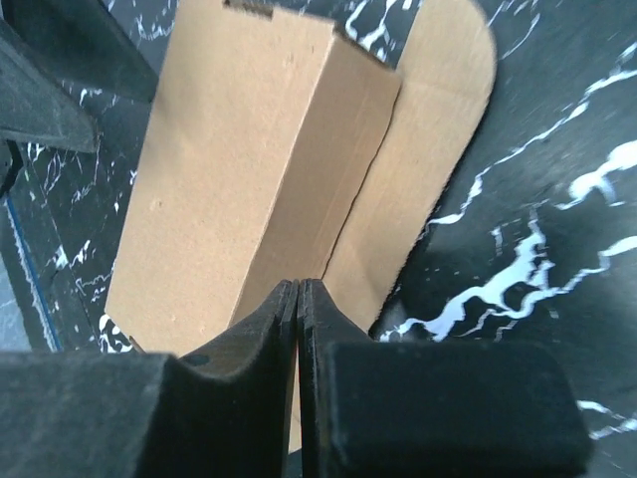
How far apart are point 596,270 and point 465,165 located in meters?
0.063

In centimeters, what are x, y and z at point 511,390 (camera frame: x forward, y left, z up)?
(3.6, -1.8, -1.4)

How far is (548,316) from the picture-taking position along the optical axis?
0.497 feet

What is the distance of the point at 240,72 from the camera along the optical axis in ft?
0.529

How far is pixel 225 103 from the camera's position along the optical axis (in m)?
0.167

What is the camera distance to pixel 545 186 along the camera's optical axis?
15.0 centimetres

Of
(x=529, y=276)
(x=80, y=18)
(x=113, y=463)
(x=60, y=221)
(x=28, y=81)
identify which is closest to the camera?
(x=113, y=463)

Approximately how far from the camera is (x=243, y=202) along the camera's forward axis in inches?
6.47

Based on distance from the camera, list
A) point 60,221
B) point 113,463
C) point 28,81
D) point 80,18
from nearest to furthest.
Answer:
point 113,463 < point 28,81 < point 80,18 < point 60,221

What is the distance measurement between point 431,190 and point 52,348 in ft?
1.294

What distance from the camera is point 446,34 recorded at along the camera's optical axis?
0.165m

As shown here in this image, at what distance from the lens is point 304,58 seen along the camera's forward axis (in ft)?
0.473

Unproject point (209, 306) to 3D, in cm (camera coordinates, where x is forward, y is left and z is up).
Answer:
(17.8, 5.0, -2.9)

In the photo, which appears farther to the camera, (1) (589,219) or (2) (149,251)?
(2) (149,251)

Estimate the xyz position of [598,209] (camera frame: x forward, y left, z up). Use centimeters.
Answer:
(14.1, -10.2, 1.2)

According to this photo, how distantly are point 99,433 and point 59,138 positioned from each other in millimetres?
146

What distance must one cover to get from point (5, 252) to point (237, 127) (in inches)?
16.65

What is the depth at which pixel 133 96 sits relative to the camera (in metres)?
0.213

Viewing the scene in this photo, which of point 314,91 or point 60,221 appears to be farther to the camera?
point 60,221

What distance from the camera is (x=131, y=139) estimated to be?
0.293m

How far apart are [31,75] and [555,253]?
7.87 inches

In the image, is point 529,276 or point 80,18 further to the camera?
point 80,18

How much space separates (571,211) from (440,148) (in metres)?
0.057
